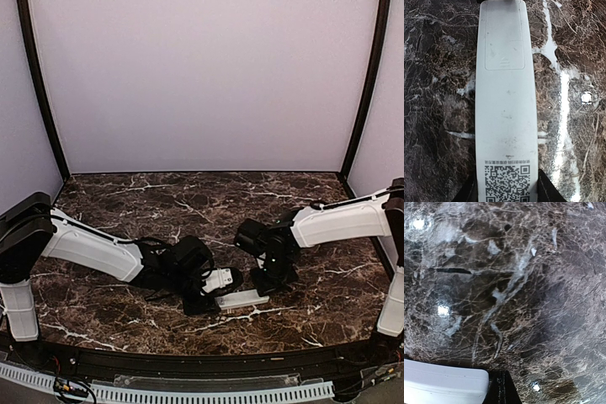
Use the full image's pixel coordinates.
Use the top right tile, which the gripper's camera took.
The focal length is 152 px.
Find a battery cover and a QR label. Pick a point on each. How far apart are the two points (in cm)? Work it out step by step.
Battery cover: pixel (504, 38), depth ≈ 9.3 cm
QR label: pixel (507, 181), depth ≈ 7.5 cm
Difference across the image ≈ 8.4 cm
Depth difference = 9.3 − 7.5 = 1.8 cm
Straight-line distance = √(difference across the image² + depth difference²) = √(8.4² + 1.8²) = 8.6 cm
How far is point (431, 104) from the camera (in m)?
0.106
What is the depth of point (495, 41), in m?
0.093
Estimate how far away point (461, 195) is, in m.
0.063
